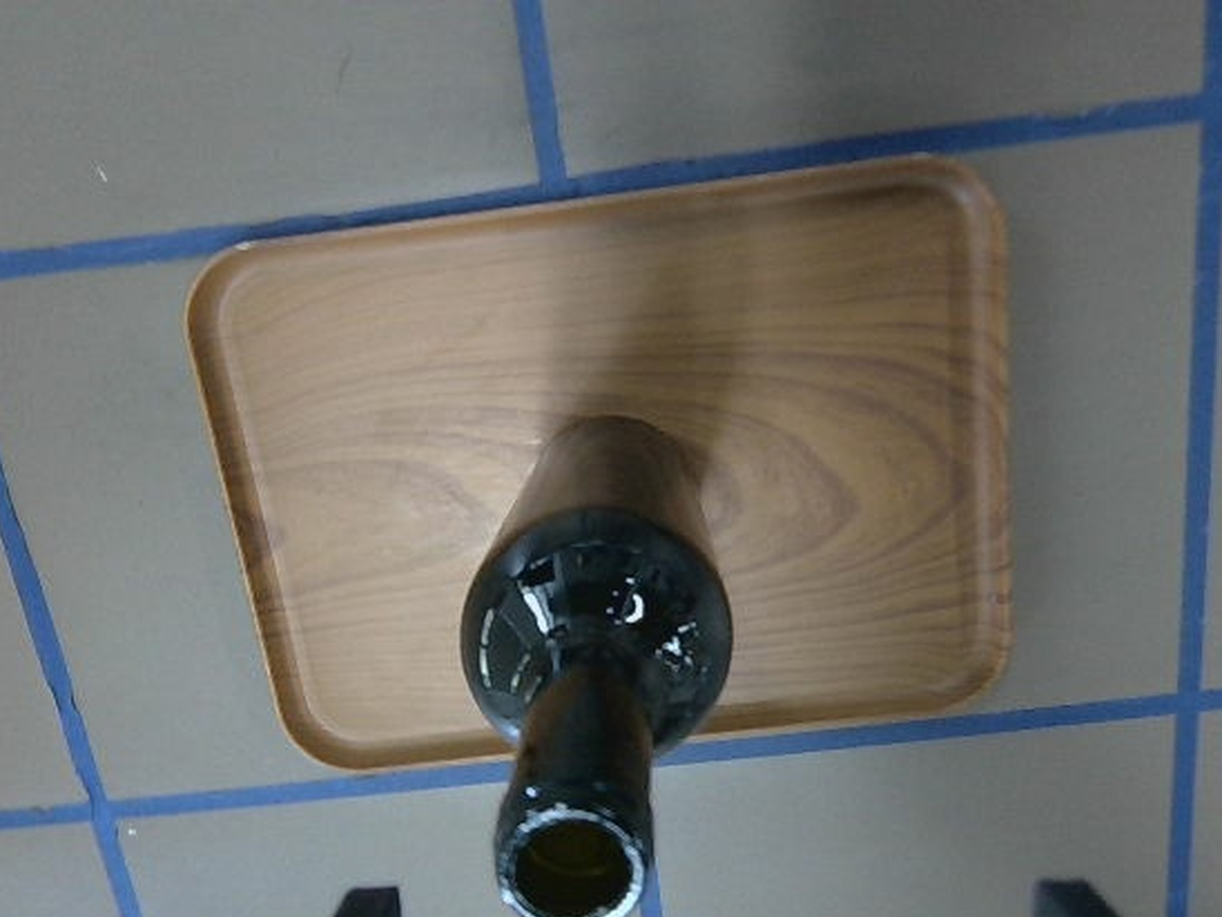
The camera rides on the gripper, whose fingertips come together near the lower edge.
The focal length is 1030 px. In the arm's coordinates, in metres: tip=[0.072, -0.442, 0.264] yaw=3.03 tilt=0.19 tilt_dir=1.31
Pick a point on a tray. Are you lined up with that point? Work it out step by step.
Tray: pixel (806, 322)
Going straight down, the gripper lands at: (691, 663)
Gap right in the picture ≈ 0.049 m
Gap up in the picture ≈ 0.066 m
Picture right, in the arm's axes = (cos(yaw), sin(yaw)) = (cos(3.03), sin(3.03)) = (-0.994, 0.111)
Picture up, in the arm's axes = (-sin(yaw), cos(yaw)) = (-0.111, -0.994)
Move = gap right * picture right + gap up * picture up = 0.049 * (-0.994, 0.111) + 0.066 * (-0.111, -0.994) = (-0.056, -0.060) m
Goal = tip + move = (0.072, -0.442) + (-0.056, -0.060) = (0.016, -0.502) m
Distance to move = sqrt((-0.056)^2 + (-0.060)^2) = 0.082 m
Lined up (within 0.02 m)? 0.082 >= 0.02, so no
